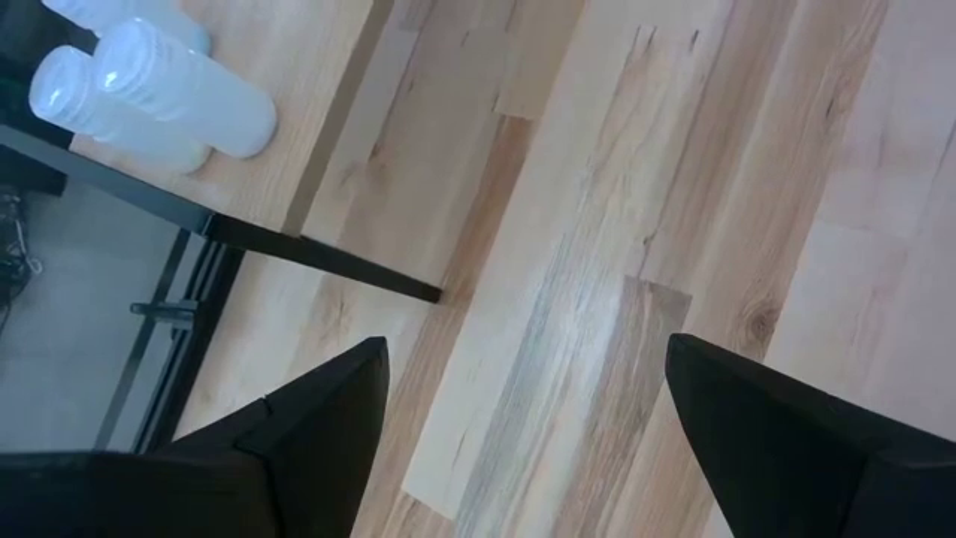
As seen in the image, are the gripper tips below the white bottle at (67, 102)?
Yes.

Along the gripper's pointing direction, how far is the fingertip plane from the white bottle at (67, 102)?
Roughly 10.4 centimetres.

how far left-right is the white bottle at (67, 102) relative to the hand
Approximately 17.5 centimetres left.

